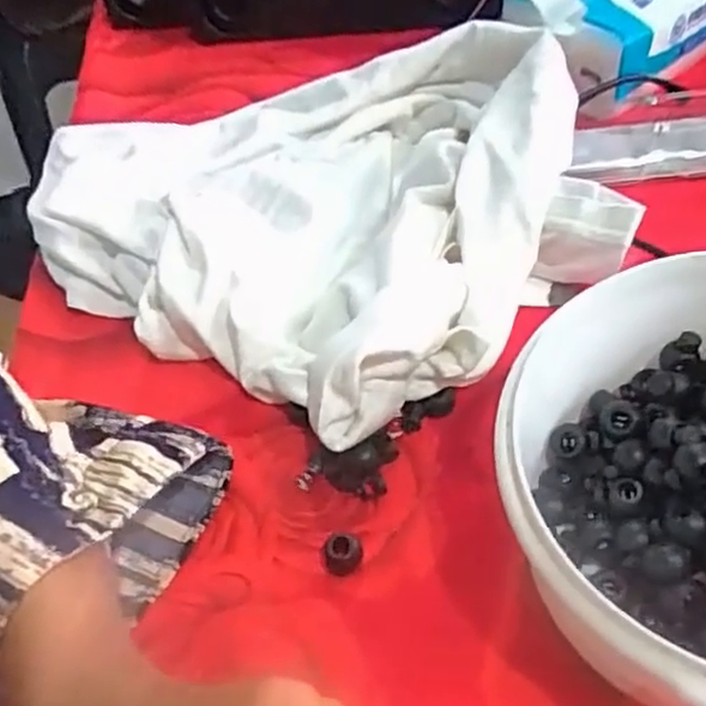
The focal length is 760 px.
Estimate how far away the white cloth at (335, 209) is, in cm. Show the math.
Edge pixels: (29, 201), (555, 198)
True size ≈ 27.1 cm
Apparent size = √((555 - 29)² + (201 - 198)²) = 526 px
Distance from the camera = focal length · true size / apparent size = 760 · 27.1 / 526 = 39.2 cm
